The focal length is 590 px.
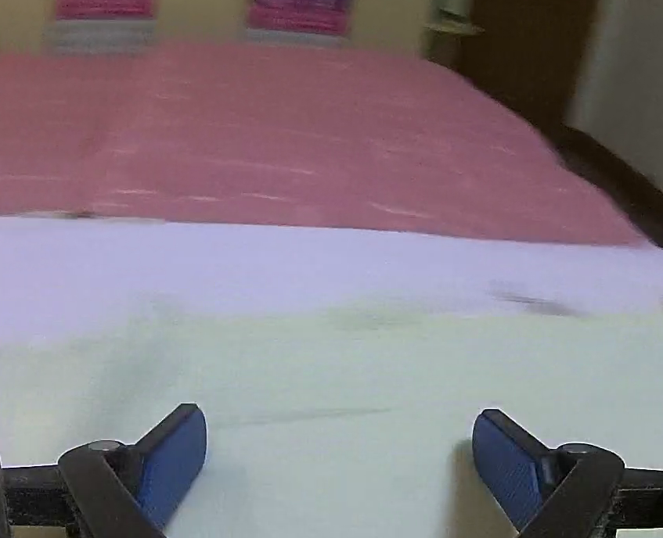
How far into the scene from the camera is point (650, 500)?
0.082m

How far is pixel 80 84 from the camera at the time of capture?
1316mm

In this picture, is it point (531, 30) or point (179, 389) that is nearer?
point (179, 389)

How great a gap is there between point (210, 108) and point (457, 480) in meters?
1.110

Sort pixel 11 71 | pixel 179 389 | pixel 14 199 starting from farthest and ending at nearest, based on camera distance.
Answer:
pixel 11 71
pixel 14 199
pixel 179 389

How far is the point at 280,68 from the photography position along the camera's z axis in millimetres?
1481

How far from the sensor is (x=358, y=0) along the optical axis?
6.875 feet

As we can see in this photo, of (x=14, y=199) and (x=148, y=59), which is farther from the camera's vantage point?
(x=148, y=59)

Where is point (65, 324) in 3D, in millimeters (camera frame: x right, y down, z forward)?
(-103, 21, 212)

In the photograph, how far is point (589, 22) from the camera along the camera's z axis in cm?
274.4

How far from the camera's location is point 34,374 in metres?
0.183

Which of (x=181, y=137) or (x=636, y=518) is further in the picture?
(x=181, y=137)

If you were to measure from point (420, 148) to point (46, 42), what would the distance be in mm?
1613

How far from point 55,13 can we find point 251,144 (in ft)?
4.680

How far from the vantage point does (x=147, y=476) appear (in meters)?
0.105

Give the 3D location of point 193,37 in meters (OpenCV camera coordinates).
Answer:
(-0.516, -0.869, 2.050)

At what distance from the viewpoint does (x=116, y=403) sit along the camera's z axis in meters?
0.172

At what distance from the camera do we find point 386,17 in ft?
7.065

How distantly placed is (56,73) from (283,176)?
33.83 inches

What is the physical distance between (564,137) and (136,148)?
2736 millimetres

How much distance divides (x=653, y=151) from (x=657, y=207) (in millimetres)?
416

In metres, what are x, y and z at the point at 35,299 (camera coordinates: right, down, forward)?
(-0.122, 0.012, 0.222)

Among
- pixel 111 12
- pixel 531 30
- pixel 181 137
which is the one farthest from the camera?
pixel 531 30
